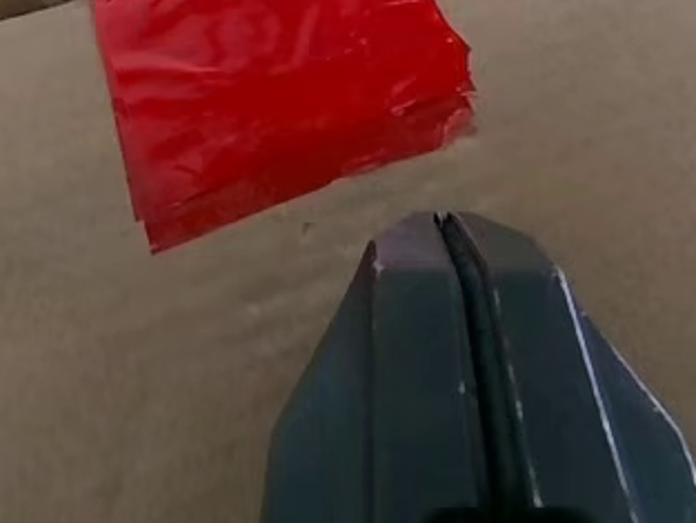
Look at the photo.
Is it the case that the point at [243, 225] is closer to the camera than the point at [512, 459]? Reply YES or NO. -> NO.
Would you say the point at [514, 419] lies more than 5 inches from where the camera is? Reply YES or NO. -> NO.
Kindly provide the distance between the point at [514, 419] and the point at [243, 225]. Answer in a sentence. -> Taking depth into account, the point at [514, 419] and the point at [243, 225] are 2.2 inches apart.
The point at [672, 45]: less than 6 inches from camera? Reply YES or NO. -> YES.
